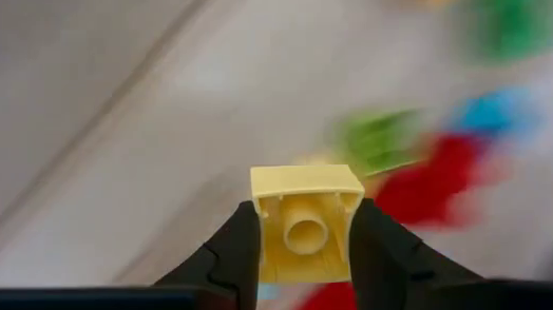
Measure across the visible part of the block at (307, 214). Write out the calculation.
Physical size: about 3.5 cm
Endpoints: (306, 166), (309, 282)
Size in the image = sqrt((309 - 306)^2 + (282 - 166)^2) = 116 px
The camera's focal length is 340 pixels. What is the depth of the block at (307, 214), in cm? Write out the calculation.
Depth = focal length * physical size / size in the image = 340 * 3.5 / 116 = 10.3 cm
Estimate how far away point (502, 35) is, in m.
0.21
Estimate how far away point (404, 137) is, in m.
0.18
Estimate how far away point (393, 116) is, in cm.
17.5
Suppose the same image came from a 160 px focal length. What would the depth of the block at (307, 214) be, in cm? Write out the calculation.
Depth = focal length * physical size / size in the image = 160 * 3.5 / 116 = 4.8 cm
